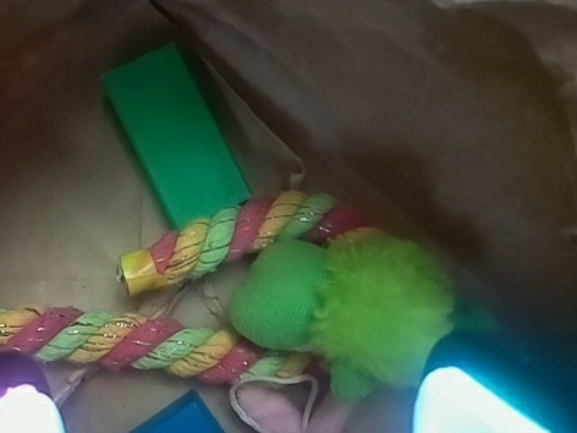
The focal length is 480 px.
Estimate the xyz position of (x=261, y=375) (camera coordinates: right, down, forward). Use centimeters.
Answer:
(-0.8, 5.0, 15.0)

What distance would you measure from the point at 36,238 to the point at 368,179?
121 mm

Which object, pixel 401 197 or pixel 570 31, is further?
pixel 401 197

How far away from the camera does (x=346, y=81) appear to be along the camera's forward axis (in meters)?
0.158

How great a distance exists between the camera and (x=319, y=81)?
0.167 m

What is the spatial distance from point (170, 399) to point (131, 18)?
0.143 m

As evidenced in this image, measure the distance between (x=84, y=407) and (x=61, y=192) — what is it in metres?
0.076

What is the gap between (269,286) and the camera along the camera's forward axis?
0.139 m

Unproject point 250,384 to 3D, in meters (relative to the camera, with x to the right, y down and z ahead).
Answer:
(-0.012, 0.055, 0.157)

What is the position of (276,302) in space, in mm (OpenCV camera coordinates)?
(-3, 24, 137)

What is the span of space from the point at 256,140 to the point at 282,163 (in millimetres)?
13

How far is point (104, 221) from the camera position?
0.539 ft

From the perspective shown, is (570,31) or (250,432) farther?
(250,432)

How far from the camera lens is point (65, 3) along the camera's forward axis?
0.147 metres

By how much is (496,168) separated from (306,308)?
0.068 meters

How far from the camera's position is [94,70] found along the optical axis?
0.567 ft

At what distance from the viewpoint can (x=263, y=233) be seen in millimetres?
152

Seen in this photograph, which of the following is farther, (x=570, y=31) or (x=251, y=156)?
(x=251, y=156)

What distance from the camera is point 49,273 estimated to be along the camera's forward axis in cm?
15.6

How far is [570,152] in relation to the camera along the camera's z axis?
0.084m

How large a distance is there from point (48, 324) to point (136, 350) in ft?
0.089
